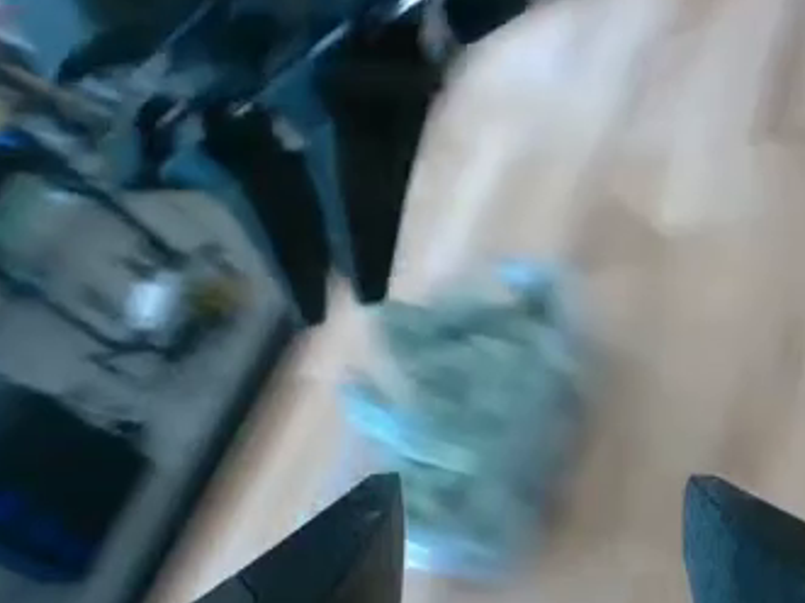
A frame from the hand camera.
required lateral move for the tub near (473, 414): Left.
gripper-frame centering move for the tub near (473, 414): Left by 11 millimeters, down by 69 millimeters.
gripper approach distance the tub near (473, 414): 195 millimeters.
